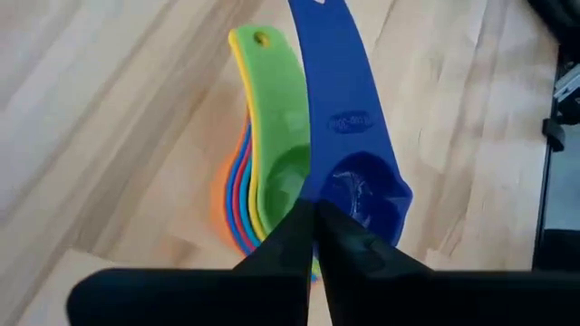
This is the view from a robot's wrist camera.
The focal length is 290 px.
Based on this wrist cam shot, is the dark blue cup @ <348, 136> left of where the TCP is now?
No
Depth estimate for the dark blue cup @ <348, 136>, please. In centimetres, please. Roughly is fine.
12
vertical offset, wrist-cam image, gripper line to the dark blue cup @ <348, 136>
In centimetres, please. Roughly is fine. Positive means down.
-3
